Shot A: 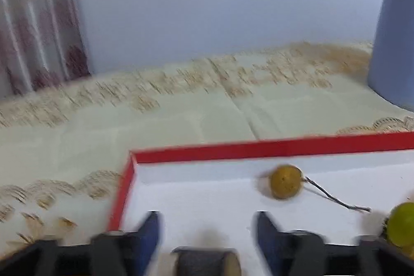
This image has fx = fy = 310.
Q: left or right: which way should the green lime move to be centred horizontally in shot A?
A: left
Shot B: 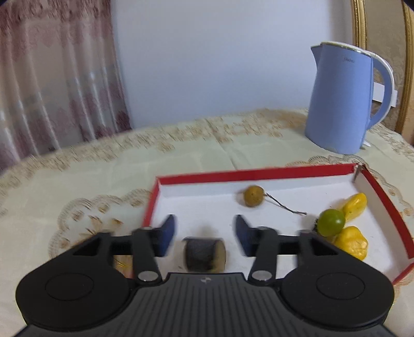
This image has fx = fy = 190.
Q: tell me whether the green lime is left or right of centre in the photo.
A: right
